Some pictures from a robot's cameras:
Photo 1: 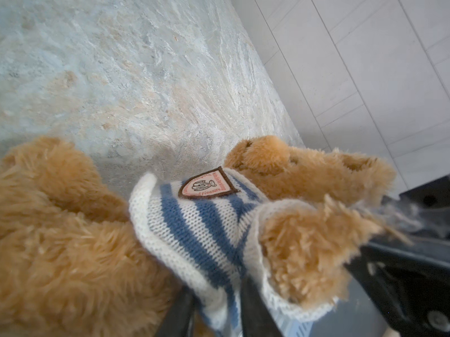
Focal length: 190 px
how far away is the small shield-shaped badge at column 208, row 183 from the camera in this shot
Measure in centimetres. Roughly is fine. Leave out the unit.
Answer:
13
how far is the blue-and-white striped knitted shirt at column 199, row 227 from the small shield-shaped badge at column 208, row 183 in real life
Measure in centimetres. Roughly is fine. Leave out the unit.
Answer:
4
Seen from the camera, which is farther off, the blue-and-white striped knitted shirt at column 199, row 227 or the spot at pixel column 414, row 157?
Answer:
spot at pixel column 414, row 157
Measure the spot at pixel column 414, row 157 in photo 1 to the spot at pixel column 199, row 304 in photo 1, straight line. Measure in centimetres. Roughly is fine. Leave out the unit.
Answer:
70
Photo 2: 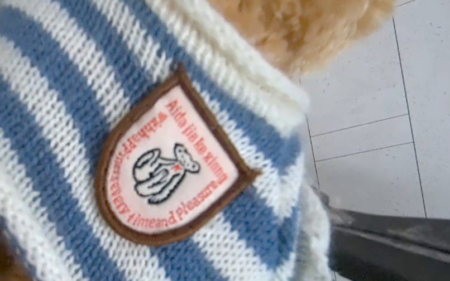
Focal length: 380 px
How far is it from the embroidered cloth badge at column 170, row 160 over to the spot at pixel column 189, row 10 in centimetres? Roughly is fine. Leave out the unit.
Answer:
3
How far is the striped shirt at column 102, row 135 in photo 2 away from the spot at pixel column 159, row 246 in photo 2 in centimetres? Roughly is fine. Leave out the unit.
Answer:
3
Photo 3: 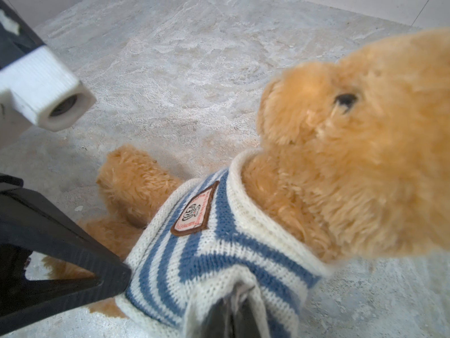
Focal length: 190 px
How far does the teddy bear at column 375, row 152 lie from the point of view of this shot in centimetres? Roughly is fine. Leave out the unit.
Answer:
7
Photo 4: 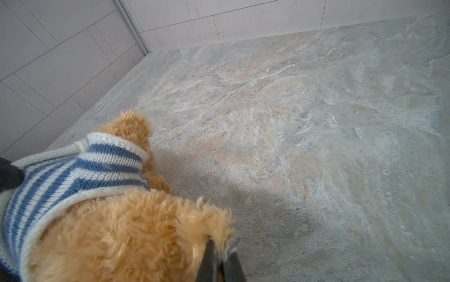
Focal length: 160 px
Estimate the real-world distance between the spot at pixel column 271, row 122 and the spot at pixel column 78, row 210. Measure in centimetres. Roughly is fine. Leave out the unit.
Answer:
29
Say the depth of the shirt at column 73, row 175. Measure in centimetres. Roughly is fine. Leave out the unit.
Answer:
12
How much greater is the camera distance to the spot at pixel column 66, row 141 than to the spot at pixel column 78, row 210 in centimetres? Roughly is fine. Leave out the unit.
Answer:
39
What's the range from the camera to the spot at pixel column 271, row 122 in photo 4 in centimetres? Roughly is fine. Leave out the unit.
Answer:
30
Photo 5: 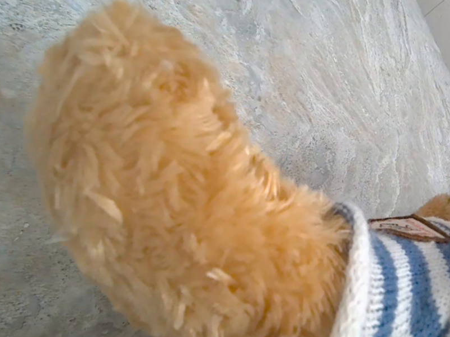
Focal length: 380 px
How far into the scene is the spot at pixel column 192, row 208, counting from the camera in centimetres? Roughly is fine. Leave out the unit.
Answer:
9
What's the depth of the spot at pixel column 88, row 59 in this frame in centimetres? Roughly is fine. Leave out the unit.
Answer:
10
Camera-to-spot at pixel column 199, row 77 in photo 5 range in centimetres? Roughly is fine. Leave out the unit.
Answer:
11
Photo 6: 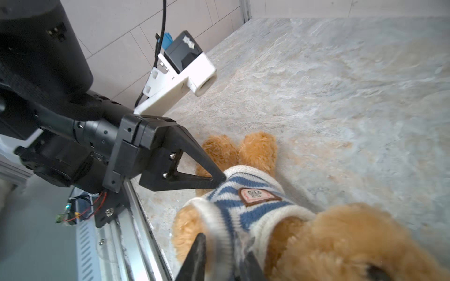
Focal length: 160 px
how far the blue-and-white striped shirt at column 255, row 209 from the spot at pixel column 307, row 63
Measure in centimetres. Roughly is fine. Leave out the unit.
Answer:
42
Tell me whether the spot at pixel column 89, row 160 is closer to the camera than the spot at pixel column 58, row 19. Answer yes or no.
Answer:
No.
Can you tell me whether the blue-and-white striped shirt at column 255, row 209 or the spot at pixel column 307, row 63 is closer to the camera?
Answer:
blue-and-white striped shirt at column 255, row 209
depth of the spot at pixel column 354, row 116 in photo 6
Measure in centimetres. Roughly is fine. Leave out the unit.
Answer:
27
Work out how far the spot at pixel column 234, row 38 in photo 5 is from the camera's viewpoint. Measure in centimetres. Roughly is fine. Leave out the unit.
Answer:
34
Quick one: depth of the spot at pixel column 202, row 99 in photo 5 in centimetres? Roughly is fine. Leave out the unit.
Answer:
10
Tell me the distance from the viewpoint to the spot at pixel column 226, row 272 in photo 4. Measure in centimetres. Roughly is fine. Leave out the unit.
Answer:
6
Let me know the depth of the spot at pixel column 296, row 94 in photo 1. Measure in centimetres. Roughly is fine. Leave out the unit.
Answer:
65
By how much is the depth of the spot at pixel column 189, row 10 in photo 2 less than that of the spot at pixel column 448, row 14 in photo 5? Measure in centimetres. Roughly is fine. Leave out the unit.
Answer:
53
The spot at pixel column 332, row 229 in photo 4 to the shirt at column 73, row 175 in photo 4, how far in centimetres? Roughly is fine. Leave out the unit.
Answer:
26
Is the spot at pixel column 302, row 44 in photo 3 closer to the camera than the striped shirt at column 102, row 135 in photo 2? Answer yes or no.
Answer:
No.
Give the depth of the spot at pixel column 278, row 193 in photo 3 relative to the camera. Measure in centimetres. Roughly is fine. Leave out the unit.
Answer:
9
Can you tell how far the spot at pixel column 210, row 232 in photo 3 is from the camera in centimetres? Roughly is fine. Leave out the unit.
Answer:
9
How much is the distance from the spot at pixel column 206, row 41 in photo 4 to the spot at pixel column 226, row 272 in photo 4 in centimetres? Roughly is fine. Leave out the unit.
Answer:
72
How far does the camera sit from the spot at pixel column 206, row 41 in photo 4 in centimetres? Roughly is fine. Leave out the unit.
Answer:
63
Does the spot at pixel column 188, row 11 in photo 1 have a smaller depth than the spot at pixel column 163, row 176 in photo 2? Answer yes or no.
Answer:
No.
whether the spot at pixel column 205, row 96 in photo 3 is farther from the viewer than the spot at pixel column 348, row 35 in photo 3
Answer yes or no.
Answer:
No.
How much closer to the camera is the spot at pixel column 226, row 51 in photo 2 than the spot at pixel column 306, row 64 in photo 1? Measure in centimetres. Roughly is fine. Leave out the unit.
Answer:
52
